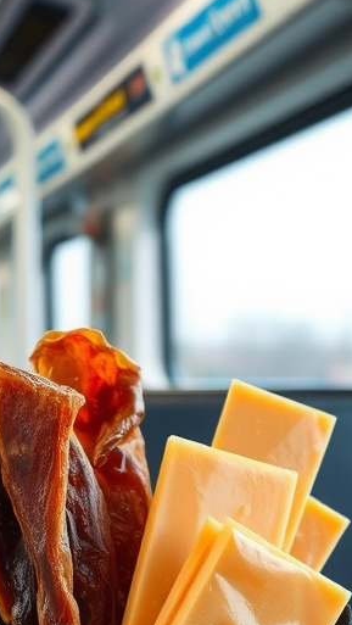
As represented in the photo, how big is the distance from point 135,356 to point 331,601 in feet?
17.2

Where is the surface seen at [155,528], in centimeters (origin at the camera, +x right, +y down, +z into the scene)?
(-1, 10, 47)

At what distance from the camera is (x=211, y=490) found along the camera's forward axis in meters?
0.48

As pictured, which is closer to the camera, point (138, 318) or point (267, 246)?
point (267, 246)

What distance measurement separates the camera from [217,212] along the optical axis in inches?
203

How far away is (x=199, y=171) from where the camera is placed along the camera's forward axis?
207 inches

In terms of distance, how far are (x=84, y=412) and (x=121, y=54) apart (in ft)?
17.4

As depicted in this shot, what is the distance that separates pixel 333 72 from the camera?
3.75 metres

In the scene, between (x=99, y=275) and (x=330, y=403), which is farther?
(x=99, y=275)

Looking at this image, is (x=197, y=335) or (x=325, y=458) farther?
(x=197, y=335)

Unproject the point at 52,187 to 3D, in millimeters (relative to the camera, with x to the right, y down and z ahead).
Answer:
(-734, -742, 6264)

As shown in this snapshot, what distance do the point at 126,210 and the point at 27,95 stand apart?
1279 mm

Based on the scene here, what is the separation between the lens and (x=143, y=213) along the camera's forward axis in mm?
5675

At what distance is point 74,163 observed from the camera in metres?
5.80

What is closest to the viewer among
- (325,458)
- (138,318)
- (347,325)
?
(325,458)

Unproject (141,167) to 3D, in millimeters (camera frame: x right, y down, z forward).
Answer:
(-184, -771, 5656)

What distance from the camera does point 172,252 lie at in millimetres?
5666

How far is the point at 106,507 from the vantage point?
1.66 feet

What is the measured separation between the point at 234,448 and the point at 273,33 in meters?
3.16

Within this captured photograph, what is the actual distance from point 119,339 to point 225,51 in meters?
2.25

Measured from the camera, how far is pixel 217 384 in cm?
489

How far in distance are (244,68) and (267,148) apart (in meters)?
0.56

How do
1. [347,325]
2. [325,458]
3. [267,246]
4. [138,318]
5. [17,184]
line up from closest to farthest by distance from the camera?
[325,458]
[17,184]
[347,325]
[267,246]
[138,318]
